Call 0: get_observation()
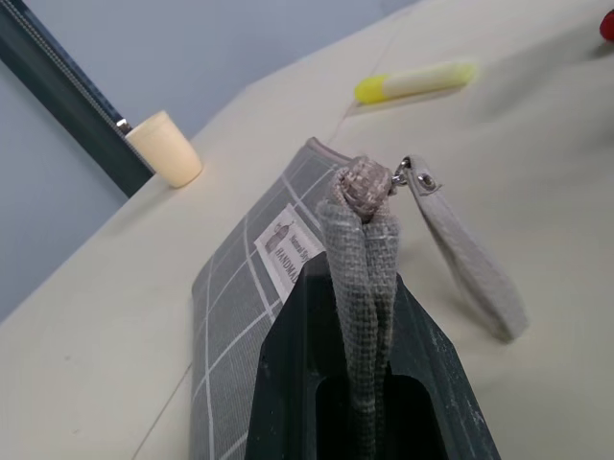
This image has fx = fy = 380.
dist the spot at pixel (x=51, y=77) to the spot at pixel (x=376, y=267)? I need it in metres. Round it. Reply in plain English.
Around 0.89 m.
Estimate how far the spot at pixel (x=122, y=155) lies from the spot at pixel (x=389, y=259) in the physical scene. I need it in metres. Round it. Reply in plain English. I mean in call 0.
0.90 m
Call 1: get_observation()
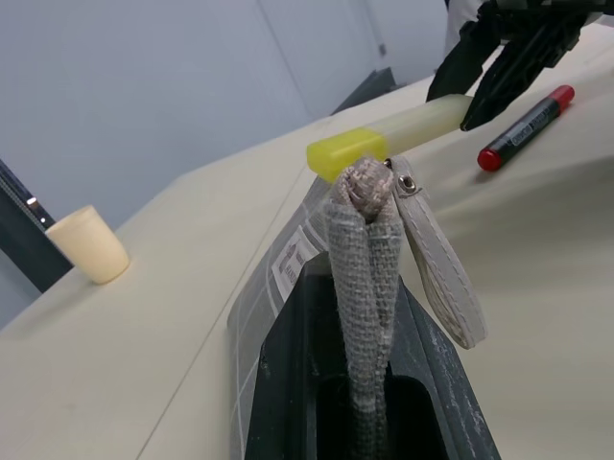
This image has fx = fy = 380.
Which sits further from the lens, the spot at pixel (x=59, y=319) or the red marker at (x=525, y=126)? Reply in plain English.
The spot at pixel (x=59, y=319) is farther.
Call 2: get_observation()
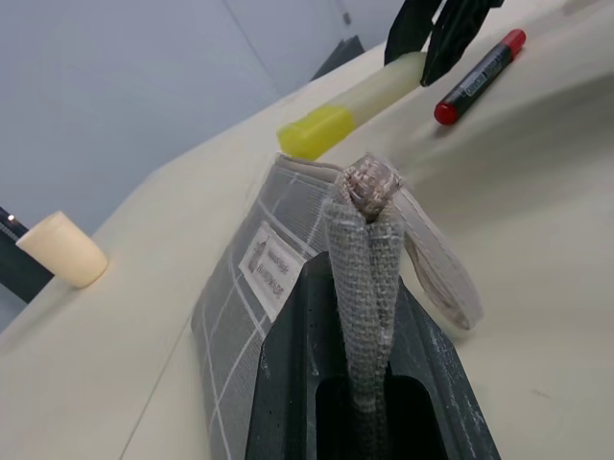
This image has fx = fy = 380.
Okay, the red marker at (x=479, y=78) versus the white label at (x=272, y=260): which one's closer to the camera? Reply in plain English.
It looks like the white label is nearer.
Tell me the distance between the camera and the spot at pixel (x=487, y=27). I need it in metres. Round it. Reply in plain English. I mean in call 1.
Its depth is about 0.23 m.
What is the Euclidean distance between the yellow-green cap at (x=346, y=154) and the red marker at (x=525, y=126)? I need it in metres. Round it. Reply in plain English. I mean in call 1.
That's roughly 0.18 m.
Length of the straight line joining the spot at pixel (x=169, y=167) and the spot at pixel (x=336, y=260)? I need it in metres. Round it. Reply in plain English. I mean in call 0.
0.46 m or so.
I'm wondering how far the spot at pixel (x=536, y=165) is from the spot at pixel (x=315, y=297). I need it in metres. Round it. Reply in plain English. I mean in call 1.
Roughly 0.26 m in a straight line.
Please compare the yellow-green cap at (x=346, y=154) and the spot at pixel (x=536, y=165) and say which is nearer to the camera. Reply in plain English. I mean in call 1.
The yellow-green cap at (x=346, y=154) is the nearer one.
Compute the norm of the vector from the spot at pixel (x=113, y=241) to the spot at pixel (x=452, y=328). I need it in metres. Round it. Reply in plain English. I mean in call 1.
About 0.47 m, straight-line.
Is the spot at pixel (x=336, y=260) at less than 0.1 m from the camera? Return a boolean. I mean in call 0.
True
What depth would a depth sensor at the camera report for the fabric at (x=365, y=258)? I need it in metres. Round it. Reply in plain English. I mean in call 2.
Its depth is about 0.06 m.
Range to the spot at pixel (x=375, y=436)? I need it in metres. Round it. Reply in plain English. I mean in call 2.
Approximately 0.06 m.
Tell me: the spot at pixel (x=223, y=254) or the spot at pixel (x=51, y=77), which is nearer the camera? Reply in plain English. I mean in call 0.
The spot at pixel (x=223, y=254) is nearer.
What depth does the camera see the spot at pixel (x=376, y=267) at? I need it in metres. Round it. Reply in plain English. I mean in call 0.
Approximately 0.06 m.
